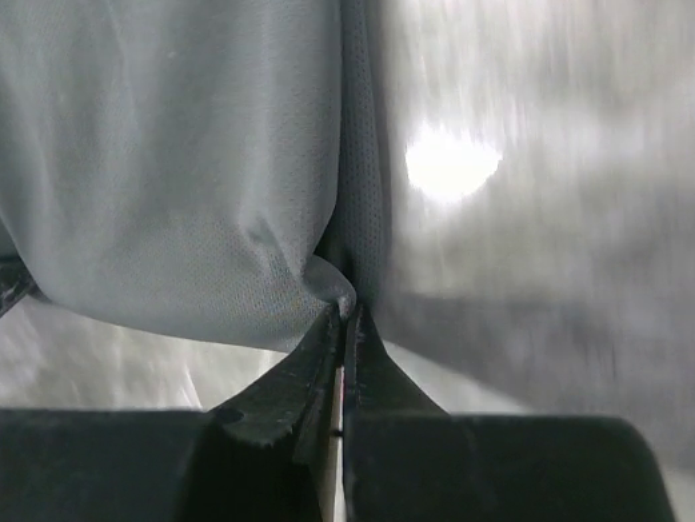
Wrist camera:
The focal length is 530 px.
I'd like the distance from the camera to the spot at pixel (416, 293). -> 5.5 in from the camera.
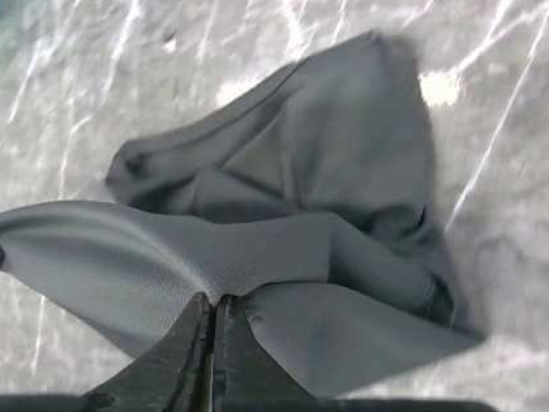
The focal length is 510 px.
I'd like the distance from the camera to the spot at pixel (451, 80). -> 10.4 in from the camera.
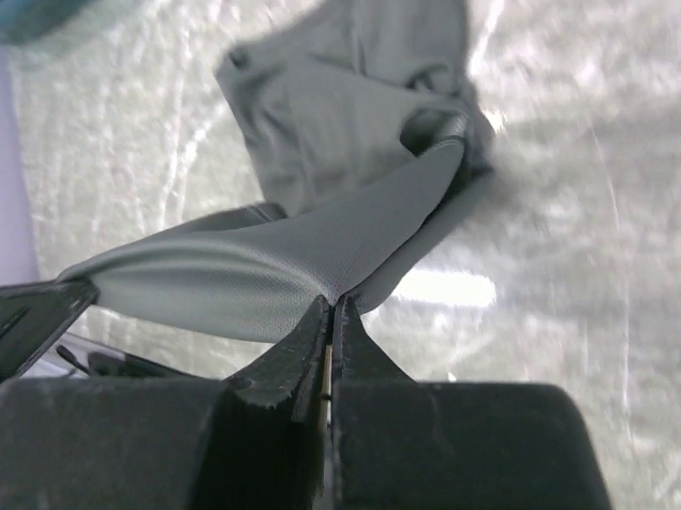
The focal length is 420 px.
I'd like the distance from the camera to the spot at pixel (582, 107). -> 10.1 in from the camera.
